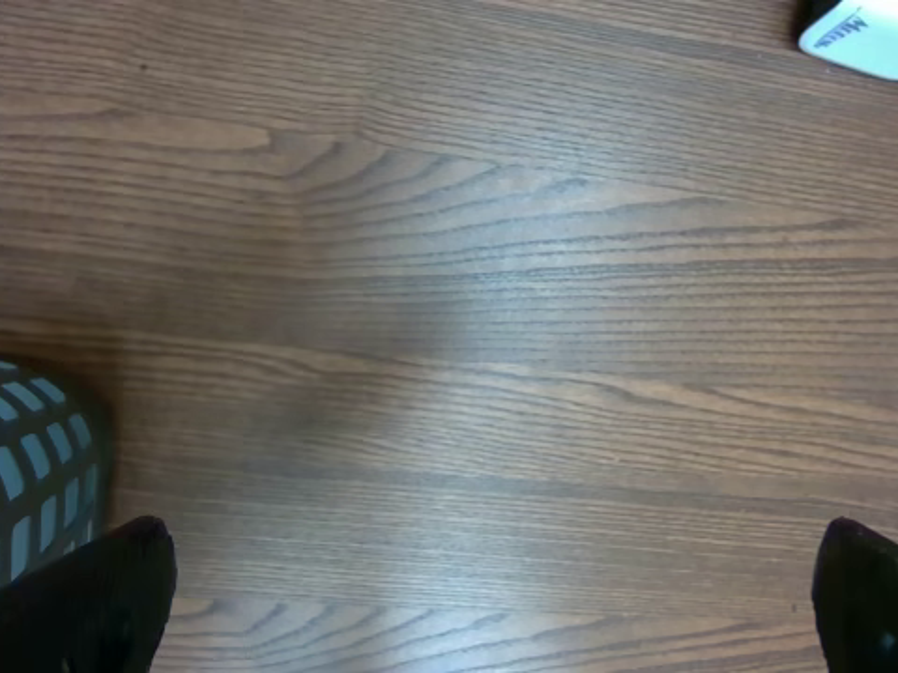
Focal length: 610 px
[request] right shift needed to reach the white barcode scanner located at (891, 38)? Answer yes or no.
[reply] Yes
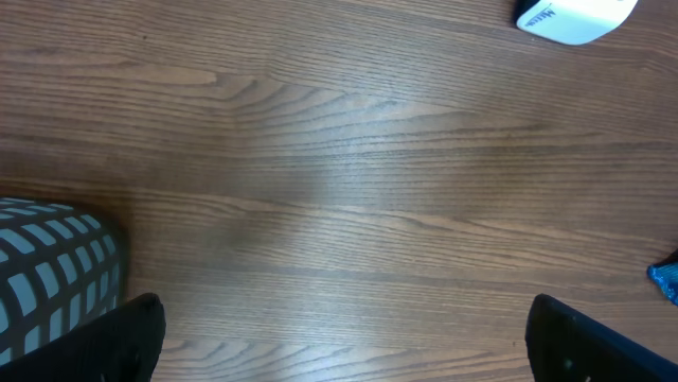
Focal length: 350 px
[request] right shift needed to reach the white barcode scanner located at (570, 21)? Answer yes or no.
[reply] Yes
